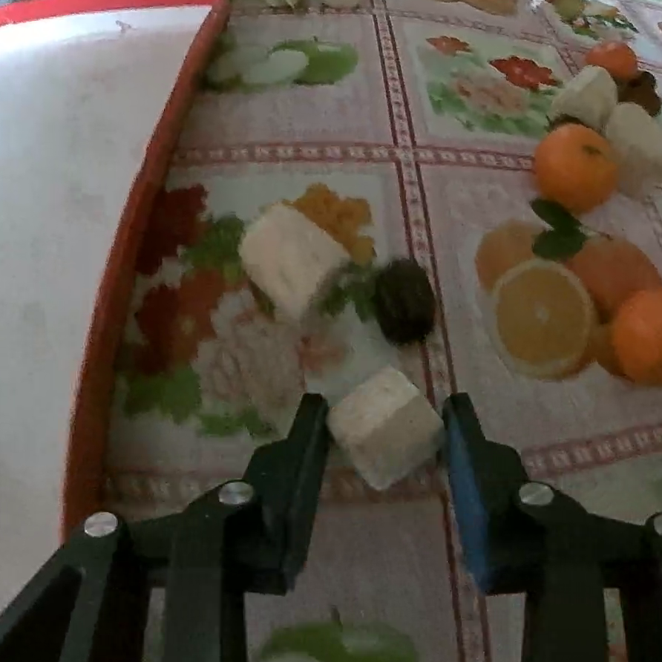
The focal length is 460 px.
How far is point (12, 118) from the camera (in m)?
0.16
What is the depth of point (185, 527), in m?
0.07
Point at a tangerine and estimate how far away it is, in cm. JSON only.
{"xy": [574, 157], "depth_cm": 16.0}
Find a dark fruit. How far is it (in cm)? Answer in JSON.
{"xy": [404, 301], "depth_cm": 13.6}
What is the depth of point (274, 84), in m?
0.19
